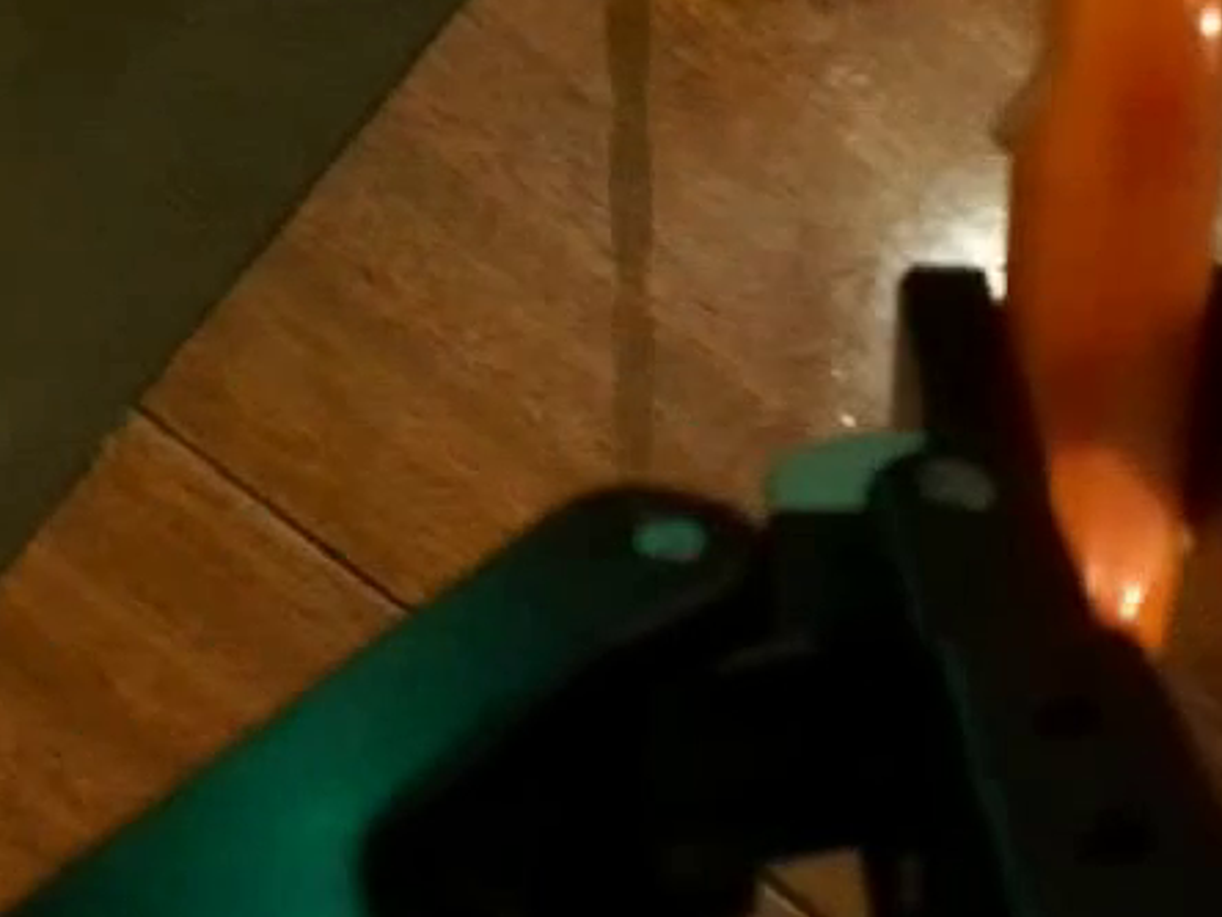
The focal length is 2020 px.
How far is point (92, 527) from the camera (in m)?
0.40
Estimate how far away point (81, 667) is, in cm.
40.4
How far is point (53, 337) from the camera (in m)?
1.18
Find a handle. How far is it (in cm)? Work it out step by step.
Location: (1127, 17)
Edge pixels: (1011, 163), (1217, 179)
Span in pixels = √((1217 - 1011)² + (179 - 163)²) = 207 px
Real span ≈ 1.5 cm
Distance = focal length × real span / span in pixels = 2020 × 1.5 / 207 = 14.6 cm
